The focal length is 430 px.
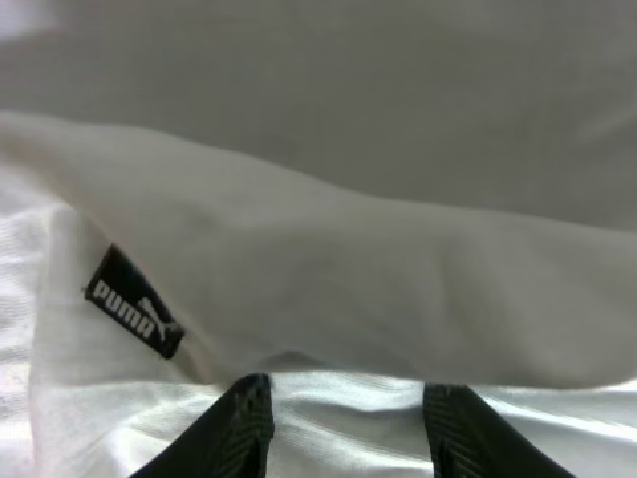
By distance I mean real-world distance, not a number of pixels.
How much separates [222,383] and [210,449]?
0.154 feet

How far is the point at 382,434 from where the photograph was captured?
108 mm

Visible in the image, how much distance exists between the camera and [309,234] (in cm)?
9.5

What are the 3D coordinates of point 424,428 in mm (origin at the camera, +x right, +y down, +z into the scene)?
(26, 47, 105)

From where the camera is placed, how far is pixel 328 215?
0.095 m

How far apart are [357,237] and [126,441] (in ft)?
0.275

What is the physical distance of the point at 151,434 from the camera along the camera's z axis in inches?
4.54

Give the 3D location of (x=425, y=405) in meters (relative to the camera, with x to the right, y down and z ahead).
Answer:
(0.024, 0.037, 0.093)

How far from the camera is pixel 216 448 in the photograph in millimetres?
62

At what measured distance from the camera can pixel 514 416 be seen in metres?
0.096

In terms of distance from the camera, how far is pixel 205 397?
0.359 feet

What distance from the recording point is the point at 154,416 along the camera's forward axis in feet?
0.373

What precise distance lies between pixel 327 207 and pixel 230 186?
22 millimetres

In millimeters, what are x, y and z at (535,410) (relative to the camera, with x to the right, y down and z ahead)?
(50, 39, 95)

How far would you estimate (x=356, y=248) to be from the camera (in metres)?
0.095
